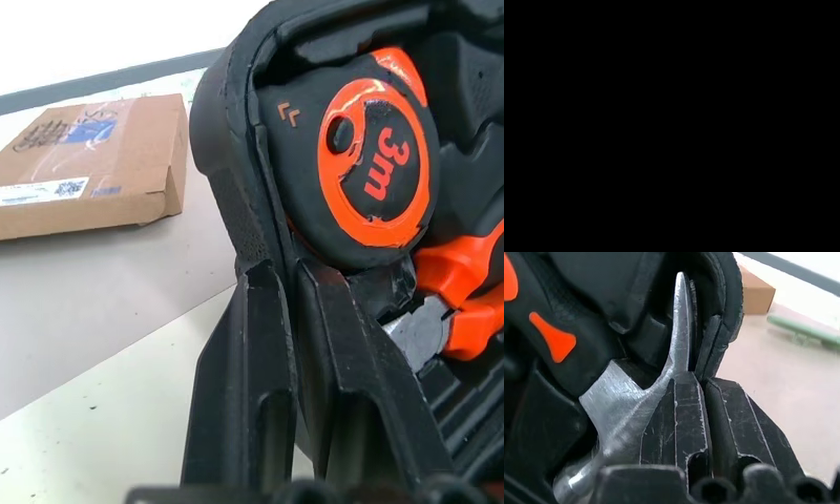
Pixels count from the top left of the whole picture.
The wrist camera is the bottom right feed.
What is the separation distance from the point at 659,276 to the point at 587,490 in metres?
0.087

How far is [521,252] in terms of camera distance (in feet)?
0.414

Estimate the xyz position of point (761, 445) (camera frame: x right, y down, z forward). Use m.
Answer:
(0.020, 0.015, 0.070)

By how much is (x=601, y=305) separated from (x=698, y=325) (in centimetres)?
4.0

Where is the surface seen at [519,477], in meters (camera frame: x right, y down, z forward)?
(-0.069, 0.045, 0.145)

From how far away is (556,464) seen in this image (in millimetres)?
140

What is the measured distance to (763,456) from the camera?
67 millimetres

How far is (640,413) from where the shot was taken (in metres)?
0.116

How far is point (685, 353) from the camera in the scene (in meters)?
0.118

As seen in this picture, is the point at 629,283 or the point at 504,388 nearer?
the point at 629,283

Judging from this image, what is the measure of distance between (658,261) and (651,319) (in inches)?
0.84

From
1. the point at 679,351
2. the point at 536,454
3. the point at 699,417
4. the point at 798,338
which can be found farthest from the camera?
the point at 798,338

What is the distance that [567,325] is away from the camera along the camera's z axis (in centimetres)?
12.6

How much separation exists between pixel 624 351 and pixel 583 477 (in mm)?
55

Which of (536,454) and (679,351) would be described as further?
(536,454)

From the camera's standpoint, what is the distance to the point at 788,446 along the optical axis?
73 mm

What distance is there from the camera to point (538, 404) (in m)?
0.137
